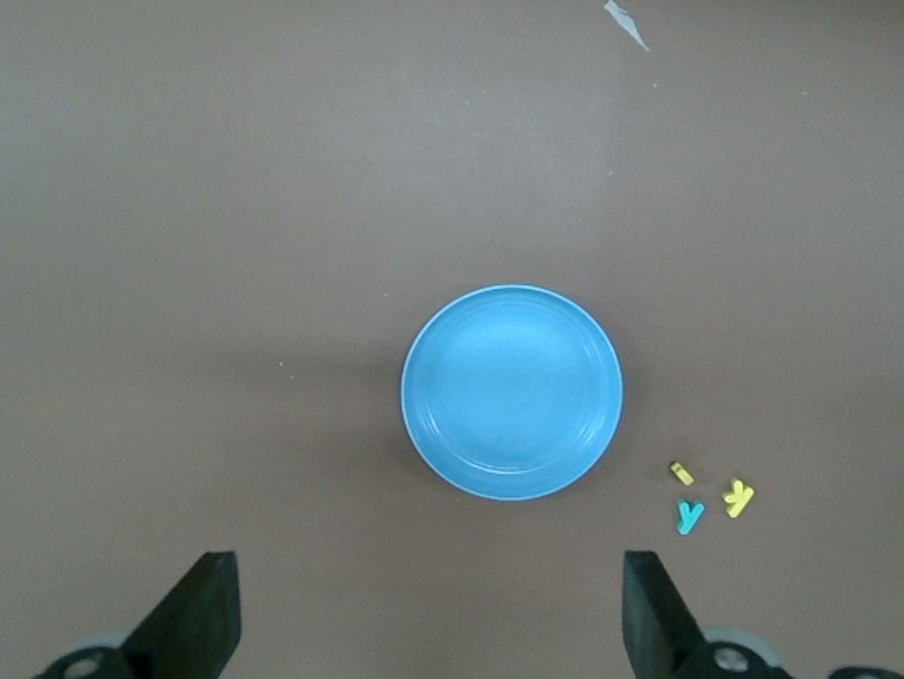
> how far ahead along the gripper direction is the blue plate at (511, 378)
I'd say 43.5 cm.
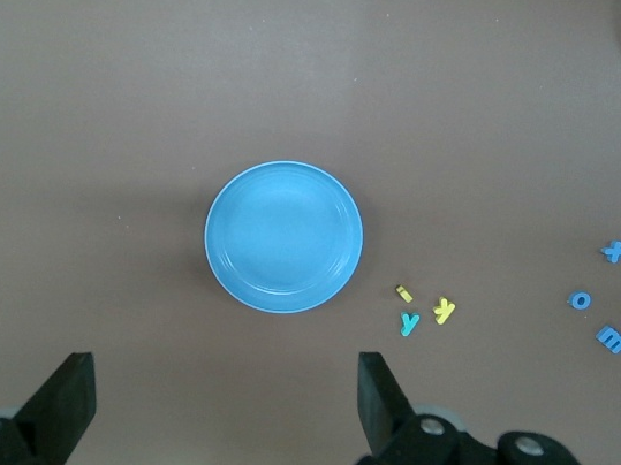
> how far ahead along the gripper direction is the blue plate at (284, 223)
I'd say 41.2 cm.
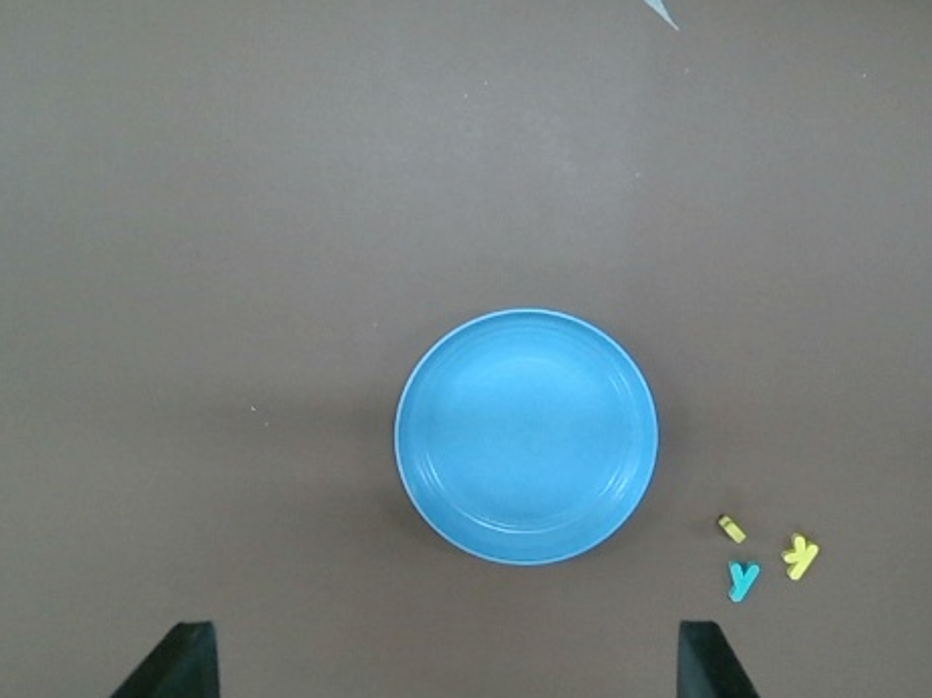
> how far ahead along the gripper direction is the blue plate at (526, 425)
I'd say 44.0 cm.
